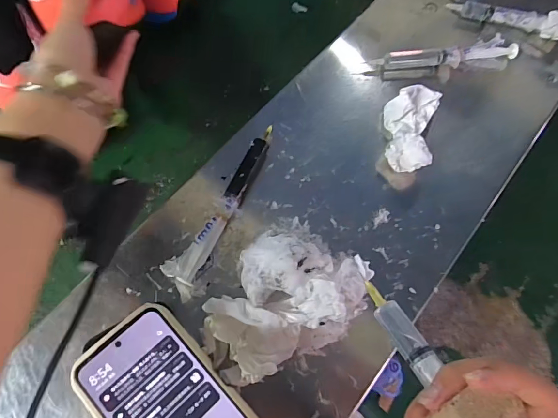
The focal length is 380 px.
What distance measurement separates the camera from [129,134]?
0.413m

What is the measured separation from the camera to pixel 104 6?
334mm

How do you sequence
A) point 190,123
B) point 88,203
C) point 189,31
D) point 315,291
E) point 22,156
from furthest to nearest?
1. point 189,31
2. point 190,123
3. point 315,291
4. point 88,203
5. point 22,156

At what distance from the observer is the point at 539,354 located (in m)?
1.058

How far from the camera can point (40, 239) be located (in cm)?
22.0

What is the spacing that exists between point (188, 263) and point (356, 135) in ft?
0.694

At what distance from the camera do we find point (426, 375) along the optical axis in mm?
220

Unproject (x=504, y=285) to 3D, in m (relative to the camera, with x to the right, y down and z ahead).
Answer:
(0.637, 0.217, 1.109)

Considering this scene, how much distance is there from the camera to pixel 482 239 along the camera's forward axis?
1.118 meters

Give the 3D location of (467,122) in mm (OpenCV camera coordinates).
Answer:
(198, -91, 416)

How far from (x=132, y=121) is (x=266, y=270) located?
0.245m

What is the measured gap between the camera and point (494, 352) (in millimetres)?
1055

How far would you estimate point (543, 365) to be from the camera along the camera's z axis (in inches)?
41.98

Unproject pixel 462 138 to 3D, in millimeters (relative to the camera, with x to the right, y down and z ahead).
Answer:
(188, -72, 406)

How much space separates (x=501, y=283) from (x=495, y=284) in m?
0.014

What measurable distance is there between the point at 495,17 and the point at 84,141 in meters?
0.466

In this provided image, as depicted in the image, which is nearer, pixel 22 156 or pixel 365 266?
pixel 22 156

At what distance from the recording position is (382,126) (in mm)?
402

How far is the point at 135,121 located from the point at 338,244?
0.853ft

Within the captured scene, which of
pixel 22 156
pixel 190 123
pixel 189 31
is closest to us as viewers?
pixel 22 156

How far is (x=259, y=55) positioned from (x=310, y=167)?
181 millimetres

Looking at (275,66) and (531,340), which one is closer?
(275,66)

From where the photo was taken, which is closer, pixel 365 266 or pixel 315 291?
pixel 315 291
